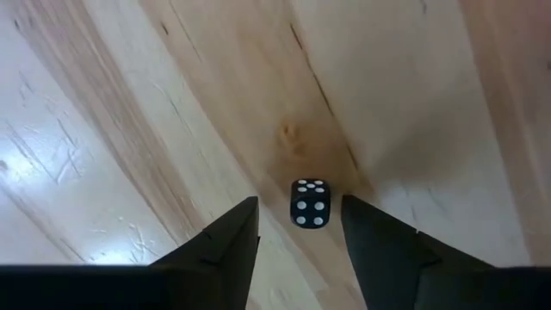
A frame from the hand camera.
> Tell me if the tiny black die located at x=309, y=204 would slide into a 30 mm opening without touching the sides. Answer in JSON.
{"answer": true}
> If I'm looking through this camera, how far away is the tiny black die located at x=309, y=204? I need it in millimetres. Answer in JSON.
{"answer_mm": 93}
